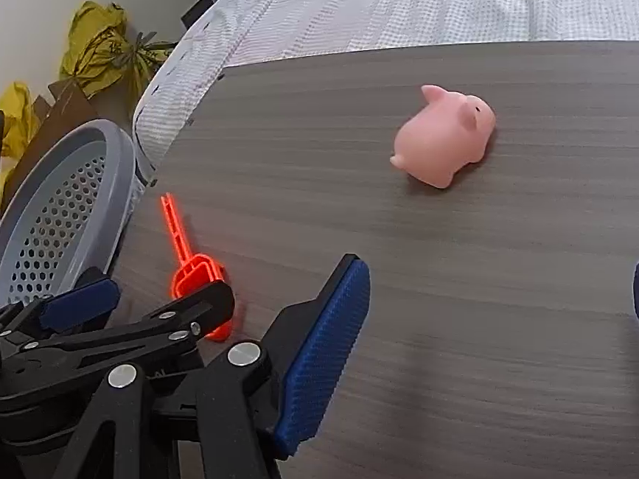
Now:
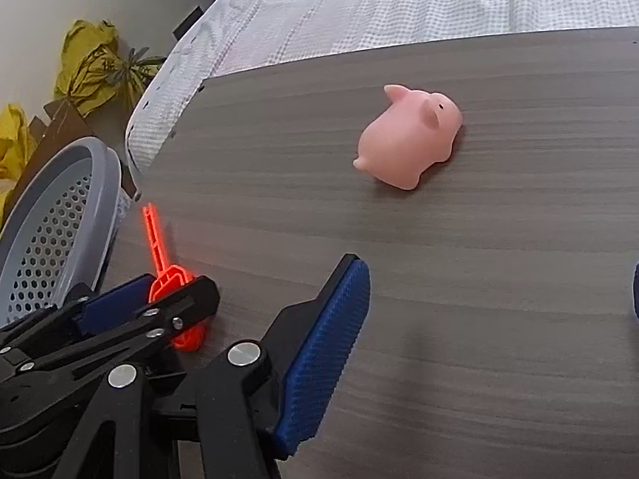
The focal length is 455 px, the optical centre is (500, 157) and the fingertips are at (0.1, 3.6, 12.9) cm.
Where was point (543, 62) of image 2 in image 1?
[570, 72]
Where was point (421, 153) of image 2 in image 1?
[456, 154]
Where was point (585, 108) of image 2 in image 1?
[610, 119]
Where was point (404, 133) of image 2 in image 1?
[441, 134]
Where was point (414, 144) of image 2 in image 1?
[451, 144]
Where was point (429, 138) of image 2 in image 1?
[465, 140]
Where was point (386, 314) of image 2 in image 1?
[401, 308]
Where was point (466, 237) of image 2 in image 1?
[495, 237]
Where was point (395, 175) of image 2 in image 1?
[430, 173]
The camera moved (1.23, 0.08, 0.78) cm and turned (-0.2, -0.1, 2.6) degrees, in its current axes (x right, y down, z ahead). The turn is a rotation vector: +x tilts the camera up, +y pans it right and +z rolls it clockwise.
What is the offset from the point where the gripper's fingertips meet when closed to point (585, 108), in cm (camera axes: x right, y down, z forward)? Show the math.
In image 1: (610, 119)
Lens distortion: small
Without the rotation = (610, 119) rotated by (0.2, 0.1, -2.6) degrees = (609, 112)
Shift in x = 609 − 585 = 24 px
Pixels from centre = 609 − 500 = 109 px
Depth = (focal length × move right − pixels from centre × move ahead) / shift = (455 × 1.23 − 109 × 0.78) / 24 = (559.65 − 85.02) / 24 = 474.63 / 24 = 19.8 cm
Right of the camera = (x − centre x) × depth / focal length = (585 − 500) × 19.8 / 455 = 3.7 cm
Down from the camera = (y − centre y) × depth / focal length = (108 − 157) × 19.8 / 455 = -2.1 cm
Offset = (right, down, depth) − fingertips = (3.7, -2.1, 19.8) − (0.1, 3.6, 12.9) = (3.6, -5.7, 6.9) cm
Between the fingers? no
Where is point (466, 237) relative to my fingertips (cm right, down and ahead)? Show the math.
In image 1: (495, 237)
Lens distortion: small
Without the rotation = (495, 237) rotated by (0.2, 0.1, -2.6) degrees = (499, 235)
Shift in x = 499 − 466 = 33 px
Pixels from centre = 499 − 500 = -1 px
Depth = (focal length × move right − pixels from centre × move ahead) / shift = (455 × 1.23 − (-1) × 0.78) / 33 = (559.65 − (-0.78)) / 33 = 560.43 / 33 = 17.0 cm
Right of the camera = (x − centre x) × depth / focal length = (466 − 500) × 17.0 / 455 = -1.3 cm
Down from the camera = (y − centre y) × depth / focal length = (237 − 157) × 17.0 / 455 = 3.0 cm
Offset = (right, down, depth) − fingertips = (-1.3, 3.0, 17.0) − (0.1, 3.6, 12.9) = (-1.4, -0.6, 4.1) cm
Between the fingers? no
